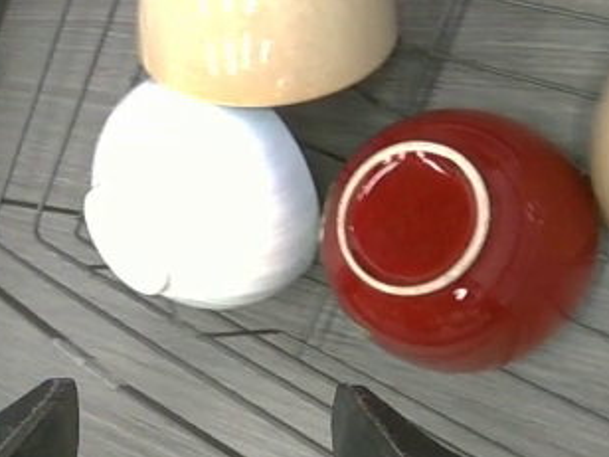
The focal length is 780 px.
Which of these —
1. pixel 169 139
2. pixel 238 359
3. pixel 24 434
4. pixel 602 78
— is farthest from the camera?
pixel 238 359

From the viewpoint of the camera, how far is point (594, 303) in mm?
347

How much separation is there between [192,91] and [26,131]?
264 mm

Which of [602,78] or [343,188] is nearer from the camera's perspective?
[343,188]

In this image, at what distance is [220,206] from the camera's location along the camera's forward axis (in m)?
0.313

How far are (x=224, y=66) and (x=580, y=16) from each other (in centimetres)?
16.8

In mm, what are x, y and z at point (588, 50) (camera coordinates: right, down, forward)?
(124, -77, 366)

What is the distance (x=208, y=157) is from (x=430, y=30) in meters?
0.154

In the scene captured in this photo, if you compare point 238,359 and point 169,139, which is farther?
point 238,359

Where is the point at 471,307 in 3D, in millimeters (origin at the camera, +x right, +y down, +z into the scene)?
(62, 30, 296)

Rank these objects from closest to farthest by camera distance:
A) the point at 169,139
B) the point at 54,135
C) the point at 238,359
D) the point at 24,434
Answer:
the point at 24,434 → the point at 169,139 → the point at 238,359 → the point at 54,135

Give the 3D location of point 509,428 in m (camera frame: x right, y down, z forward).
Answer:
(0.092, 0.091, 0.355)

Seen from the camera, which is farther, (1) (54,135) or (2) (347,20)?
(1) (54,135)

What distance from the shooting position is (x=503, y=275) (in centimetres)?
29.6

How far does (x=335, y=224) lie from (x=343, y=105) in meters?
0.117

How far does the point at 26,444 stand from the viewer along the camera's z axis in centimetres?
10.3

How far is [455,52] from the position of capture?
15.54 inches

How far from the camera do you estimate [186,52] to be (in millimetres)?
304

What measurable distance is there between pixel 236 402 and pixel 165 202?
0.152 metres

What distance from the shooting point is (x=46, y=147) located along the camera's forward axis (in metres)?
0.519

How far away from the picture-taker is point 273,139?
31.4 cm

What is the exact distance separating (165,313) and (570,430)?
0.228 meters

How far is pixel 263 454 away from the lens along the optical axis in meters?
0.409
